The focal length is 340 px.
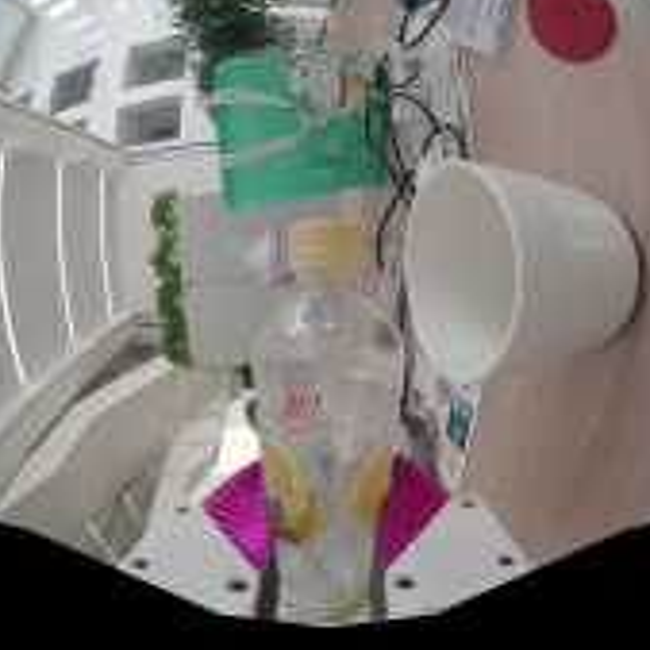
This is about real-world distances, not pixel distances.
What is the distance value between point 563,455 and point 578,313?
13.2 cm

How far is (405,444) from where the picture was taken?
1.315 ft

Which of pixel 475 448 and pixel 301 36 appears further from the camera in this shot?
pixel 301 36

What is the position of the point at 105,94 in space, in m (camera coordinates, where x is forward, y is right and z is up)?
(5.446, -5.563, 5.797)

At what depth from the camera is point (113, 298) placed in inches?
312.23

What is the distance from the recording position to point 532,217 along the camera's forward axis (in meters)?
0.09

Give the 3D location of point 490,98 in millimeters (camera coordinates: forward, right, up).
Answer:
(203, 135, 186)

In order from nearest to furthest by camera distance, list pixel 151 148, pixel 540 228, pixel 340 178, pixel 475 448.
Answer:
pixel 540 228 < pixel 475 448 < pixel 340 178 < pixel 151 148

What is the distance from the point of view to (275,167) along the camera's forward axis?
0.46 m

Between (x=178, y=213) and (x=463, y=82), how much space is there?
2919 millimetres

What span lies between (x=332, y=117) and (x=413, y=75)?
0.15 metres

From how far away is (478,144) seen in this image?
0.777 ft

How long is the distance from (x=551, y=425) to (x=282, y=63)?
523 mm

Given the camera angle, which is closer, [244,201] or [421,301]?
[421,301]

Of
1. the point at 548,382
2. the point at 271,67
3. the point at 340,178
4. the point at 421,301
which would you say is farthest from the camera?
the point at 340,178

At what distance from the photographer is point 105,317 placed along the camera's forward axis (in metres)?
7.53

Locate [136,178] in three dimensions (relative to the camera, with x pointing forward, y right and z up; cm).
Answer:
(718.9, -494.1, 380.5)

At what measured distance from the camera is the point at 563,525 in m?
0.15

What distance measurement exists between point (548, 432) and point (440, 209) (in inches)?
6.68

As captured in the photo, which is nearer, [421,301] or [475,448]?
[421,301]

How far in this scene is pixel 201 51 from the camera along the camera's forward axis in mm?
2529

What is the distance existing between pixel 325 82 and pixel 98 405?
678.0cm

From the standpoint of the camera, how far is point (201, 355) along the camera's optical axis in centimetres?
306.9
